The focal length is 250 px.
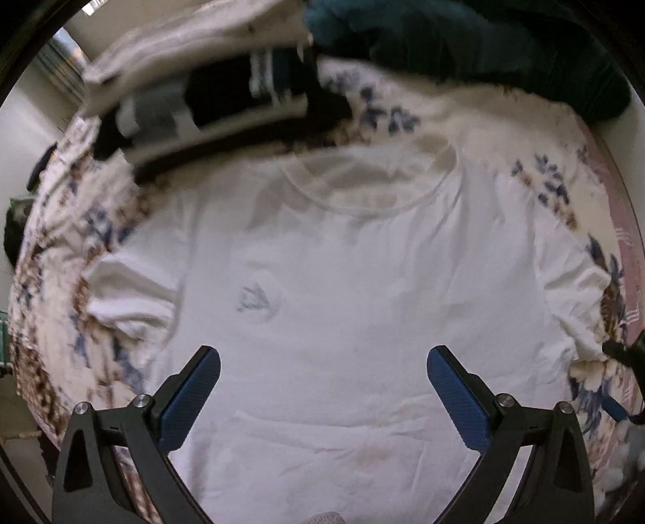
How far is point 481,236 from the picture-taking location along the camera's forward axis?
7.80 inches

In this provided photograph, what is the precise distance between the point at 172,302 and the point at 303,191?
0.560 feet

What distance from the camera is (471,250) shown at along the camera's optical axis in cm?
19.6

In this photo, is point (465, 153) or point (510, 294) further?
point (465, 153)

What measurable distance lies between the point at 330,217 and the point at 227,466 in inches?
9.97

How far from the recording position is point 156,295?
22.0 centimetres

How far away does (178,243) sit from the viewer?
0.237m

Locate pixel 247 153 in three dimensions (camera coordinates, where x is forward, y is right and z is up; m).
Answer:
(0.257, -0.086, 0.124)

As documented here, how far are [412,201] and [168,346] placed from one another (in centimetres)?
27.4

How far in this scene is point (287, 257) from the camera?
21.7 centimetres

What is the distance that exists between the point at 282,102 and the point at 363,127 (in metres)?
0.093

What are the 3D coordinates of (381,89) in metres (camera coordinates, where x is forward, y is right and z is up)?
(0.261, 0.075, 0.225)

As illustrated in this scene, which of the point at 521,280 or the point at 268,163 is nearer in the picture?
the point at 521,280

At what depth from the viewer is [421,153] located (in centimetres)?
22.9

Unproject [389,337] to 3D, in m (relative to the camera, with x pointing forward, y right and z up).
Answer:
(0.184, 0.052, -0.059)

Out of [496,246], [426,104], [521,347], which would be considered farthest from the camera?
[426,104]

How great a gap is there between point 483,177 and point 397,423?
0.823 feet

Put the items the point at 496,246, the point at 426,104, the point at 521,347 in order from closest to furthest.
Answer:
the point at 521,347 → the point at 496,246 → the point at 426,104

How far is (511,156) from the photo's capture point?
0.711ft

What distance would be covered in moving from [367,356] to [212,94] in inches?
10.96

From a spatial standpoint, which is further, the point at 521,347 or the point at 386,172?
the point at 386,172

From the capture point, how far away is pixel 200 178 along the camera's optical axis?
259 mm

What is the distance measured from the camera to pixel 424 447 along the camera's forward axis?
14.7 cm
